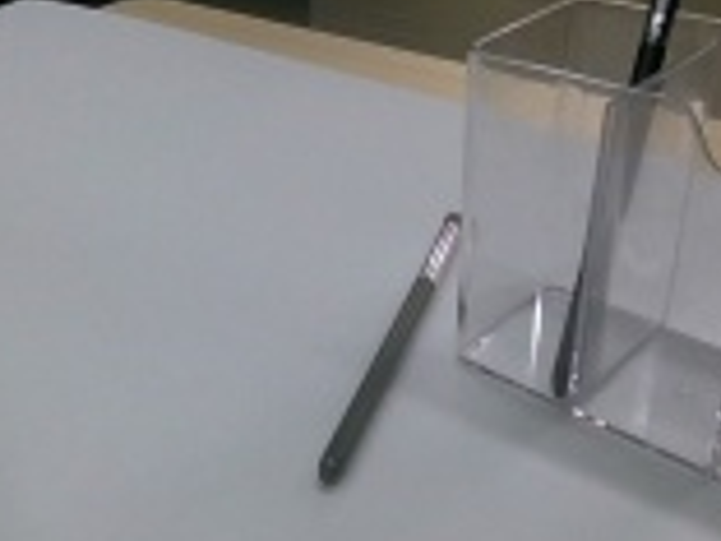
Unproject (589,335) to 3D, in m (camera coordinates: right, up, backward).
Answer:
(0.061, -0.018, -0.282)

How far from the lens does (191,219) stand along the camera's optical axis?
0.401 metres

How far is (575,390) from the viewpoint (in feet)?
0.964

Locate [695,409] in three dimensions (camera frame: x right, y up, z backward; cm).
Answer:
(8.6, -3.6, -26.9)

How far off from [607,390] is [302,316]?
0.105 meters

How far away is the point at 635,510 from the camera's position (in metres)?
0.265

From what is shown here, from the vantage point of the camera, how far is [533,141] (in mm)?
267

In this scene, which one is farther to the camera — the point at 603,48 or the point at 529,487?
the point at 603,48

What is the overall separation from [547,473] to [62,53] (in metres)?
0.414

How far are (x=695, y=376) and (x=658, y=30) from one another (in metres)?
0.096

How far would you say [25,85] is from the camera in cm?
53.2

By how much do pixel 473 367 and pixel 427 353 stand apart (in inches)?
0.62

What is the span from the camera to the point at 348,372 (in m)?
0.316

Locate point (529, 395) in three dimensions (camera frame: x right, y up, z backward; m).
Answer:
(0.049, -0.037, -0.306)

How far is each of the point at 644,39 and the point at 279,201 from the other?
6.69 inches

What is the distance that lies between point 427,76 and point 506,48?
31.3 cm

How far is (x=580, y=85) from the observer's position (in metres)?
0.251

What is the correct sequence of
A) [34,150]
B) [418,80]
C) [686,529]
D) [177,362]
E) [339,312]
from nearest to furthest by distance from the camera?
[686,529], [177,362], [339,312], [34,150], [418,80]

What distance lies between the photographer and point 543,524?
0.260 meters

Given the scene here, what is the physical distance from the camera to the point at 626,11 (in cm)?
29.9

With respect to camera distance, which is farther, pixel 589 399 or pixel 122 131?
pixel 122 131

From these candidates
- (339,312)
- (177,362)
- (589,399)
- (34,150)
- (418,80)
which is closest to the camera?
(589,399)

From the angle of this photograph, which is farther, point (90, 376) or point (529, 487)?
point (90, 376)
